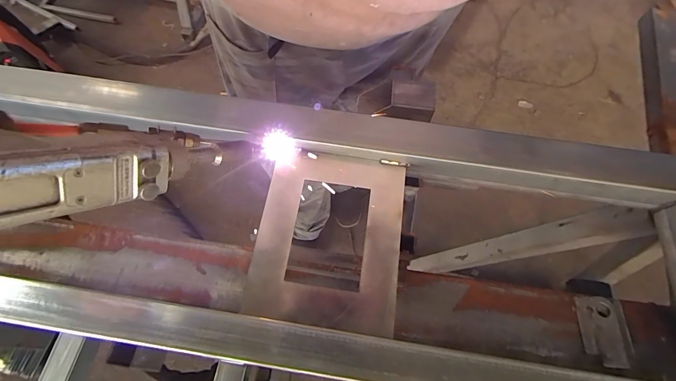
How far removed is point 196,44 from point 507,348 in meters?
1.541

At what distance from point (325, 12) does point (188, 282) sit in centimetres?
27.3

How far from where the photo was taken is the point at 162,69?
1.393m

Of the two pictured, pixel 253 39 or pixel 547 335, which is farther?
pixel 253 39

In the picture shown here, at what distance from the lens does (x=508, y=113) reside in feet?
4.409

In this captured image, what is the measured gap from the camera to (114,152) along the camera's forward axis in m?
0.178

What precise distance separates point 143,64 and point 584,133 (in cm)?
182.3

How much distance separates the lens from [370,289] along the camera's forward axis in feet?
0.865

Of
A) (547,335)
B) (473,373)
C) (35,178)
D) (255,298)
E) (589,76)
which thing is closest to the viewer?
(35,178)

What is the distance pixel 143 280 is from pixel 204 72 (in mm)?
1234

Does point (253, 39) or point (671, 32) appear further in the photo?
point (671, 32)

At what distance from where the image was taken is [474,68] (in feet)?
4.755

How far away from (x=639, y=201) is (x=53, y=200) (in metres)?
0.444

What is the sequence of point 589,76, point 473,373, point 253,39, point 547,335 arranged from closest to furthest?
point 473,373 < point 547,335 < point 253,39 < point 589,76

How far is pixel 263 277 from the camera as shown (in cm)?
26.5

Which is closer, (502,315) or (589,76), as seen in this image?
(502,315)

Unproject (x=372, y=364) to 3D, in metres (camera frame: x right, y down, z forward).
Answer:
(0.024, 0.119, 0.228)

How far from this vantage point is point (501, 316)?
0.312 meters

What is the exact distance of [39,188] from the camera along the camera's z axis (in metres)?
0.157

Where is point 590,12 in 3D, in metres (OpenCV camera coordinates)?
(1.185, -0.833, 1.555)

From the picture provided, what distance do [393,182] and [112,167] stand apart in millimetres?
212

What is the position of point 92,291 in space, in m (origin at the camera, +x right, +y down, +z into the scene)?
(-0.232, 0.096, 0.315)

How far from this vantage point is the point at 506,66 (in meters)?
1.444
